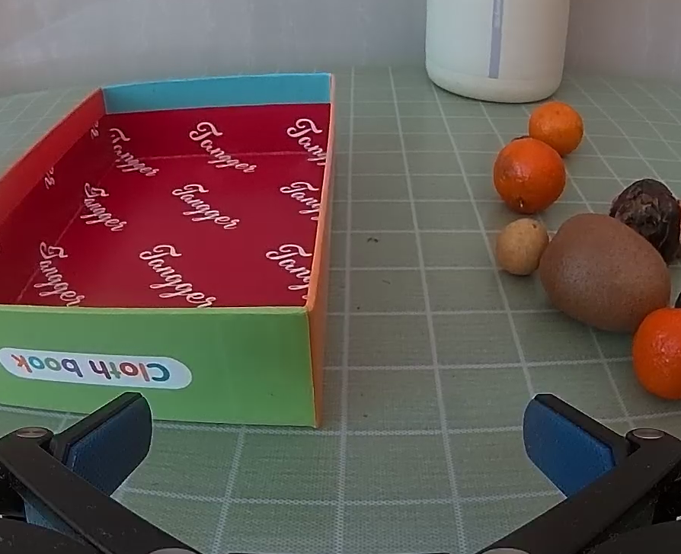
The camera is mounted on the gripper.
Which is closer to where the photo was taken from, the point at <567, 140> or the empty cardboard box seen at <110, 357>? The empty cardboard box seen at <110, 357>.
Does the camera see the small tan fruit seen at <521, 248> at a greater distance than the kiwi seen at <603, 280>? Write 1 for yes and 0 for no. 1
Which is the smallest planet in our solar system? Mercury
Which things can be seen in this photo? There is an open box, several orange fruits, a brown kiwi-like fruit, a small tan round item, a dark wrinkled item, a white container, a checked cloth and two gripper fingers.
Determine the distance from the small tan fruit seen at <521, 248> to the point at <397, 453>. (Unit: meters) Roughly 0.121 m.
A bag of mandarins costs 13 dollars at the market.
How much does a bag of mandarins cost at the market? 13 dollars
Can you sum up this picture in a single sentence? An open, empty box with a red interior sits on a green checked cloth, with a group of fruit and a white container to its right and two gripper fingers in the foreground.
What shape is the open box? The open box is rectangular.
